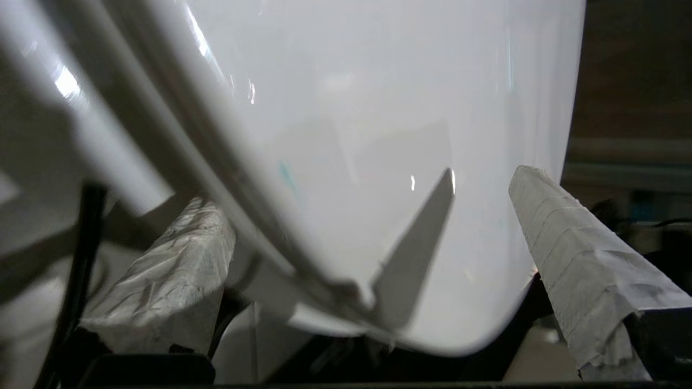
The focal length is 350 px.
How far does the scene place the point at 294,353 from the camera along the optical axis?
0.423 m

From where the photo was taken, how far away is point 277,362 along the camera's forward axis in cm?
40.4

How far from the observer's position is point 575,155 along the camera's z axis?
3.456ft
